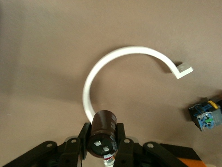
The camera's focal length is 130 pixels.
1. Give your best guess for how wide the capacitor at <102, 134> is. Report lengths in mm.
About 25 mm.
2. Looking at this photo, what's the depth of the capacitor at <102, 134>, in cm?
That's 12.2 cm.
